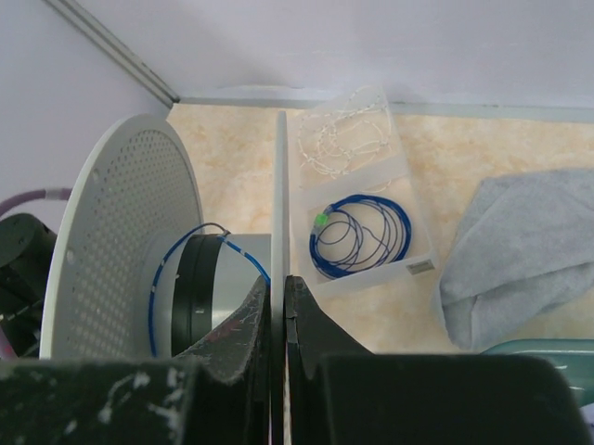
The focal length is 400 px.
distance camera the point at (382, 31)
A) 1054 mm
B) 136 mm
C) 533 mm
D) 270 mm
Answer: C
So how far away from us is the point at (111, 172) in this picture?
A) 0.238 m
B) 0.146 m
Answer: B
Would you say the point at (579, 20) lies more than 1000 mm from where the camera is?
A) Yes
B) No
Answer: B
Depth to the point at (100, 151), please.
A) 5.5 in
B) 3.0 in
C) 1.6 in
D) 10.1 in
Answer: A
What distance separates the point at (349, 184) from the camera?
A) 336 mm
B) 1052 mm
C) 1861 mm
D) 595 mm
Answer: D
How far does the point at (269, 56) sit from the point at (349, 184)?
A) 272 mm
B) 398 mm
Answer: A
